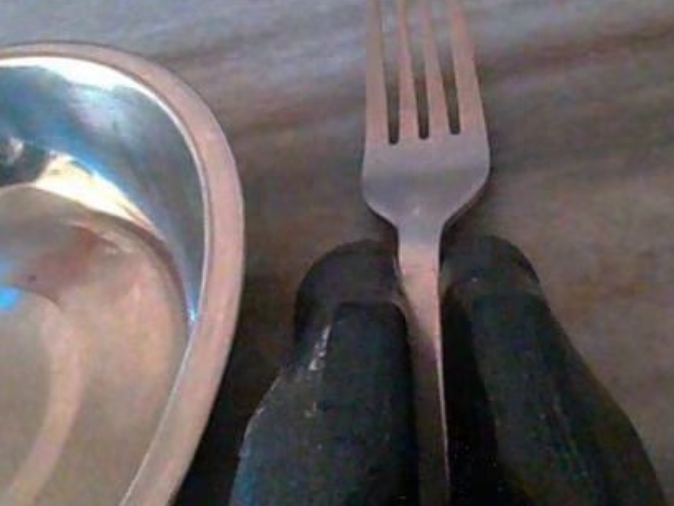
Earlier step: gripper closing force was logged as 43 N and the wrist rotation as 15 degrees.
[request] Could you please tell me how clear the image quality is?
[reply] The image is somewhat soft and grainy, though the main objects are still easy to make out.
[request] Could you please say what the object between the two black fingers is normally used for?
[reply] Picking up and eating food.
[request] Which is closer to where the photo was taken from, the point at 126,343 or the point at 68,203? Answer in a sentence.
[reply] It's the point at 126,343.
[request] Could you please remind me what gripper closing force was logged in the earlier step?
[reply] The logged gripper closing force was 43 N.
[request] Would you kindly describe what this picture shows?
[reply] Two black gripper fingers are on either side of a metal fork, with part of a shiny metal dish to the left on a brownish-grey surface.
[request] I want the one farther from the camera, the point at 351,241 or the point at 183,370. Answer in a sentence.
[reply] The point at 351,241 is the farther one.
